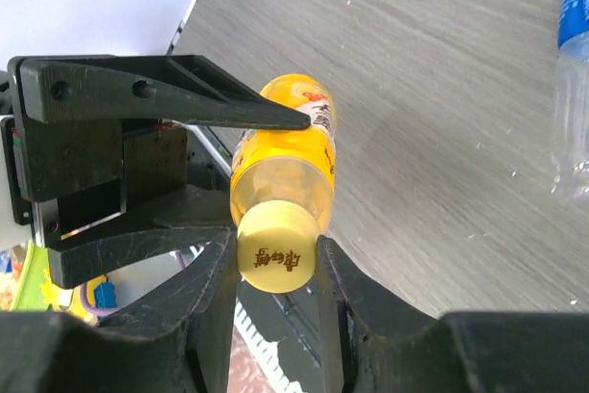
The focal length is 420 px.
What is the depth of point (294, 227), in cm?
14.3
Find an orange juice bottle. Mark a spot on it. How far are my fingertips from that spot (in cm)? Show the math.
Where the fingertips would meet: pixel (276, 245), depth ~ 14.9 cm
Orange juice bottle: pixel (281, 186), depth ~ 17.1 cm
Forward = object depth - fingertip depth = 17.1 - 14.9 = 2.2 cm
Right of the fingertips ~ 0.2 cm
Down from the fingertips ~ -2.2 cm
Distance = sqrt(forward**2 + right**2 + down**2) = sqrt(2.2**2 + 0.2**2 + (-2.2)**2) = 3.1 cm
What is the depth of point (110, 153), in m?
0.204
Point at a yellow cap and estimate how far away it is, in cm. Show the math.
Location: (278, 227)
Opposite edges: (270, 292), (282, 201)
Span in pixels = sqrt((282 - 270)**2 + (292 - 201)**2) = 92 px
True span ~ 3.3 cm
Depth = focal length * true span / span in pixels = 420 * 3.3 / 92 = 15.1 cm
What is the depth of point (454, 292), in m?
0.326
